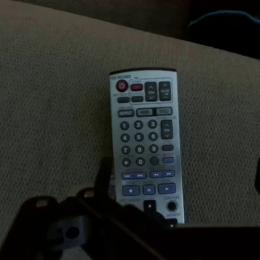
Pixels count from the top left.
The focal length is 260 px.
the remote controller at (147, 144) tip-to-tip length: 10.8 cm
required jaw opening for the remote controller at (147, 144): 5.3 cm
